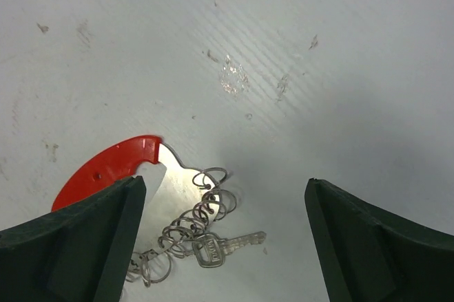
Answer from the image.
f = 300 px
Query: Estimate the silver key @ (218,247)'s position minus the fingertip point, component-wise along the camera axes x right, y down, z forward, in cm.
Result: (-0.5, 5.3, 6.3)
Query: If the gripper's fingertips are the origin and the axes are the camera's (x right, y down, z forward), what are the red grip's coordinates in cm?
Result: (-8.4, -0.6, 7.7)
